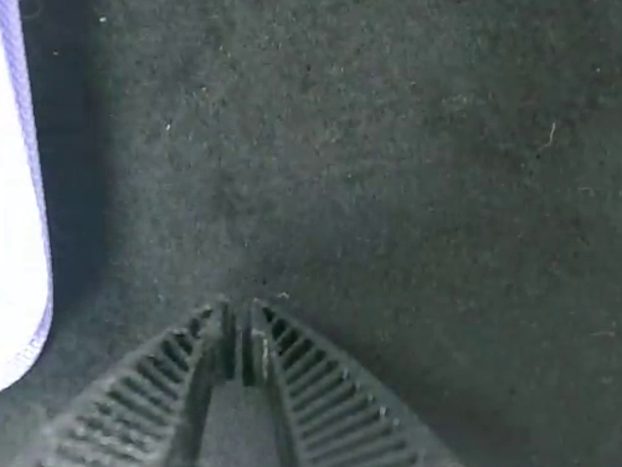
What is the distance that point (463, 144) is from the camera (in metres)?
0.14

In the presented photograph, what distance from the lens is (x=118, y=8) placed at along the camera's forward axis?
0.477 feet

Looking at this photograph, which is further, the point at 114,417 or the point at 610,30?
the point at 610,30

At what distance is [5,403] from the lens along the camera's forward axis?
13.7 cm

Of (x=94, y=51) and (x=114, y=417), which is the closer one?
(x=114, y=417)

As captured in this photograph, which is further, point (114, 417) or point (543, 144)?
point (543, 144)

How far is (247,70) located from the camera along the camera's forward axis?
0.476 feet

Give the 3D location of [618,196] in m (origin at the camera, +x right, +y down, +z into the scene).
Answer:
(0.076, -0.009, 0.145)

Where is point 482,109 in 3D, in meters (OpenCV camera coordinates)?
(0.043, -0.031, 0.146)

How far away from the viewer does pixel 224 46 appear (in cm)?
14.5

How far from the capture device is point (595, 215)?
14.5 cm

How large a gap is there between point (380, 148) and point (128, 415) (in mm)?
89

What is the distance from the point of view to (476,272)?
143 millimetres

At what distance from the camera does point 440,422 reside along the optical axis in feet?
0.46

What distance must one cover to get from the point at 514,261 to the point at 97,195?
0.350 ft

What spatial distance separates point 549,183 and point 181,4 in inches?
4.09

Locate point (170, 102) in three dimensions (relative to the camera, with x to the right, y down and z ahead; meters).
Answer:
(-0.036, -0.034, 0.144)

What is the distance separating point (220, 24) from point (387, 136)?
5.2 centimetres

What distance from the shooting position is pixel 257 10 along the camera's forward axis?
0.480 ft

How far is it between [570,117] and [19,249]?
0.466 ft

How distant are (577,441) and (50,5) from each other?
172 millimetres
